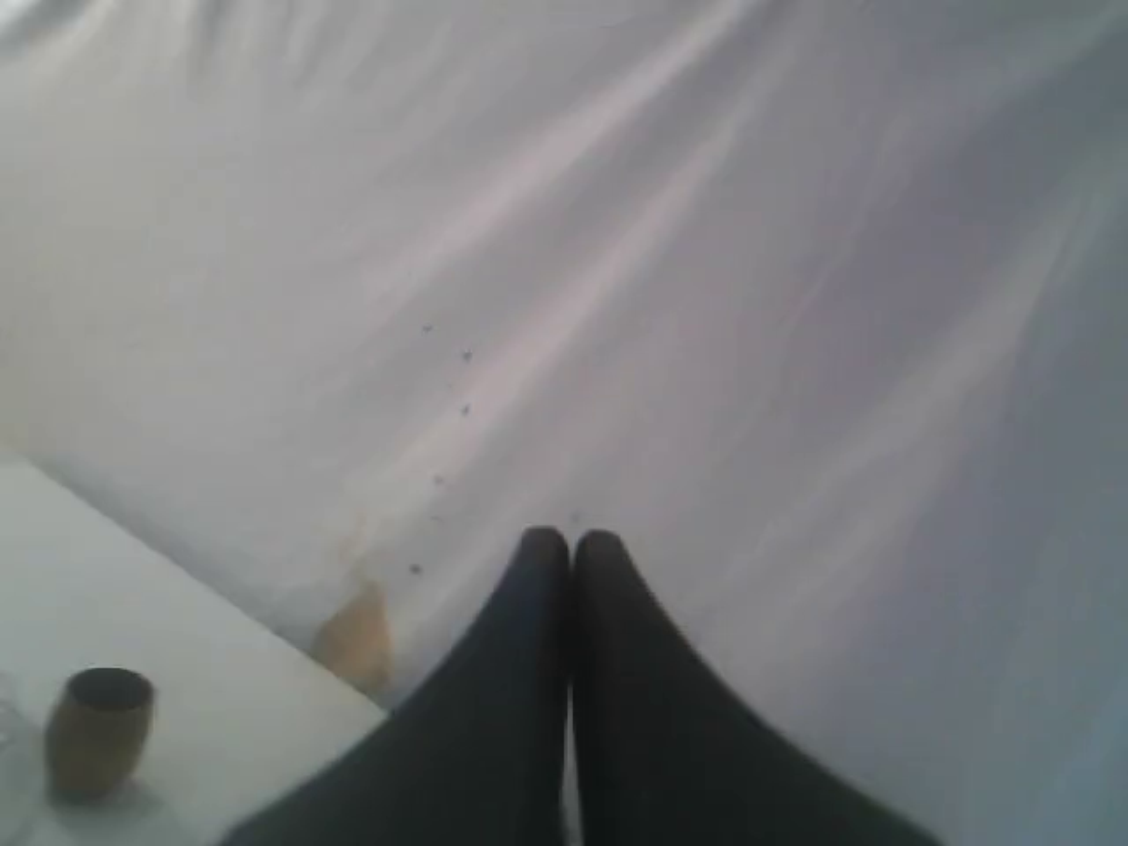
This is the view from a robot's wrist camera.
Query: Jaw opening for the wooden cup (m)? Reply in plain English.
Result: About 0.076 metres, judging by the image.
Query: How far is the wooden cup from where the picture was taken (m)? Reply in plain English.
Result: Around 0.649 metres.
